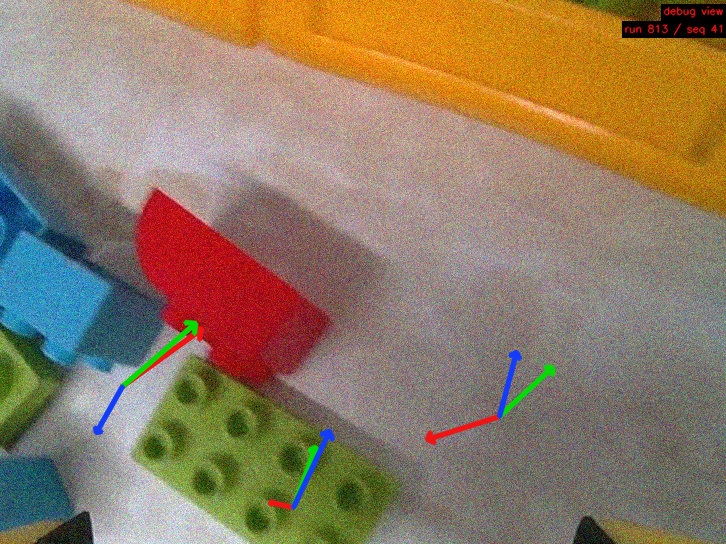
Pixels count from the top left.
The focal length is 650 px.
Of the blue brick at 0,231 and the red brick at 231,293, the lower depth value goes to the red brick.
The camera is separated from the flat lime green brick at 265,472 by 15.3 cm.
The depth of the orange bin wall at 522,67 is 13.9 cm.
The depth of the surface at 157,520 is 16.5 cm.
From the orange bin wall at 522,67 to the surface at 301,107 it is 7.2 cm.
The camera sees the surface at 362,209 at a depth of 17.7 cm.
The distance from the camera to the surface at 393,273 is 17.1 cm.
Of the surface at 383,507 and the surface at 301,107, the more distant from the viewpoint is the surface at 301,107.
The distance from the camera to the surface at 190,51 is 20.2 cm.
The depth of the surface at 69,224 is 18.7 cm.
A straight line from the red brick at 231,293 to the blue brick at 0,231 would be 8.5 cm long.
